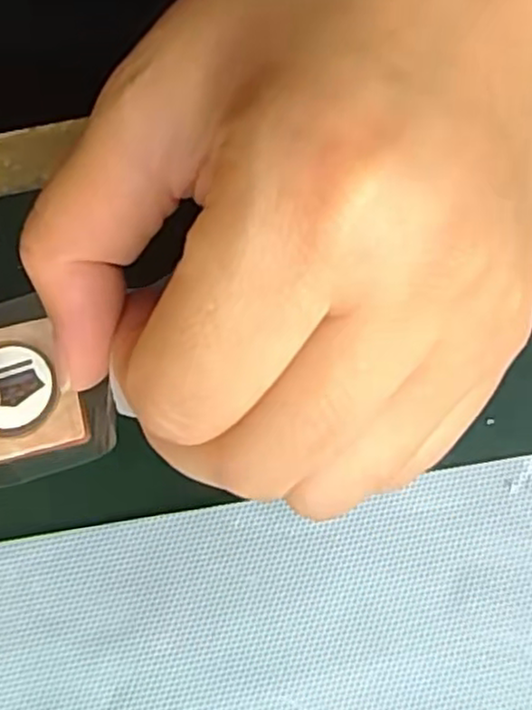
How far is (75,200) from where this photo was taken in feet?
0.432

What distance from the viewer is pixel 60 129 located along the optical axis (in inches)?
7.17

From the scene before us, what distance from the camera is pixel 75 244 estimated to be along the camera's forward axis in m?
0.132

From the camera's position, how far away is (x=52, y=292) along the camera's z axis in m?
0.136

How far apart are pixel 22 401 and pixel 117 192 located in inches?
2.08

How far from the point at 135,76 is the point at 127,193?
1.9cm

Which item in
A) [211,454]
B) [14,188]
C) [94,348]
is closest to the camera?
[211,454]

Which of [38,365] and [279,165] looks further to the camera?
[38,365]

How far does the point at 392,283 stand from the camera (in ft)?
0.328

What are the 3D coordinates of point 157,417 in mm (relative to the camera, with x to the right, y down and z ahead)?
(-17, 10, 114)

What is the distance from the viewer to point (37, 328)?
16.2cm

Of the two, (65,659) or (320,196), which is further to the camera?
(65,659)

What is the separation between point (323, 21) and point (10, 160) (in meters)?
0.102

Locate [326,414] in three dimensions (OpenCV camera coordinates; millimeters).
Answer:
(9, 9, 112)

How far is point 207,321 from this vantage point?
4.01 inches

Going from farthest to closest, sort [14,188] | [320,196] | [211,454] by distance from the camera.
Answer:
[14,188] > [211,454] > [320,196]

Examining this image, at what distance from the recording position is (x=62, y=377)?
5.63 inches

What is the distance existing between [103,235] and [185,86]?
0.096 ft

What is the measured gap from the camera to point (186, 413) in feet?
0.366

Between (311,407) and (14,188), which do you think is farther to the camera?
(14,188)

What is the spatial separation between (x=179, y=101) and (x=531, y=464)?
4.11 inches

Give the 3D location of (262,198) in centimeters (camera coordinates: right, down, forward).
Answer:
(0.0, -2.0, 9.6)
